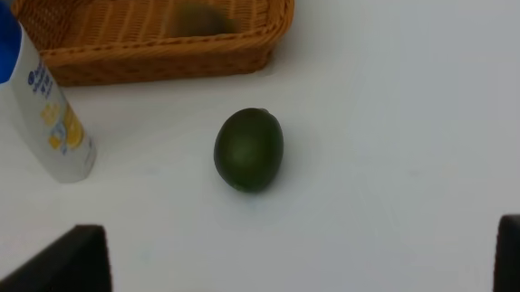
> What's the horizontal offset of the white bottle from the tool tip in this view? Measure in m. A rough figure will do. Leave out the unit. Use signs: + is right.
-0.18
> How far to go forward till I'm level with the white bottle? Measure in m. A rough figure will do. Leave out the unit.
0.28
